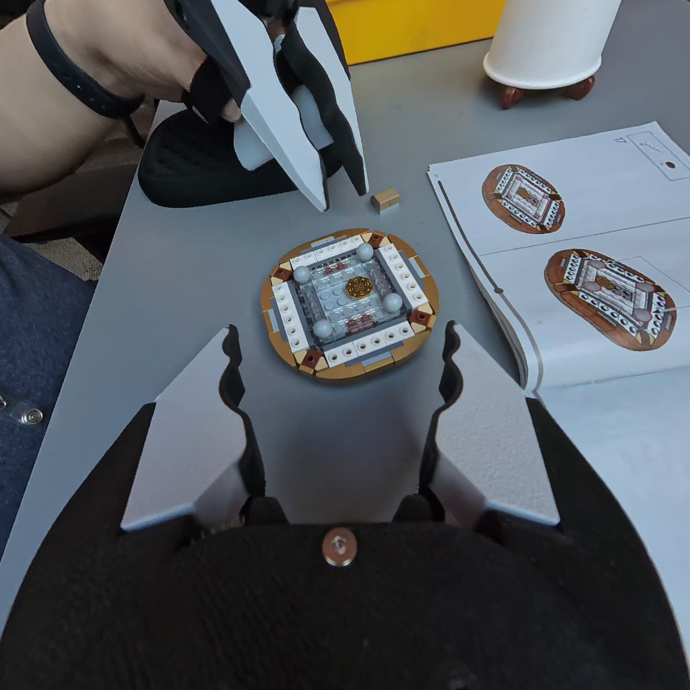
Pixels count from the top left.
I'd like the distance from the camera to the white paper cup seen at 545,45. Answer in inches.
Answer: About 8.6 inches.
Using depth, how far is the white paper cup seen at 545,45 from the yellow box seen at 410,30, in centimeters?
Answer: That's roughly 15.3 centimeters.
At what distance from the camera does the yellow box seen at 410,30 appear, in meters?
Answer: I'd say 0.299 meters.
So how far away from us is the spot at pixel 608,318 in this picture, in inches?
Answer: 5.7 inches, roughly.
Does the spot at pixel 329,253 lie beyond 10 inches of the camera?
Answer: nope
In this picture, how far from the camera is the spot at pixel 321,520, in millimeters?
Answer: The camera is 136 millimeters from the spot at pixel 321,520.
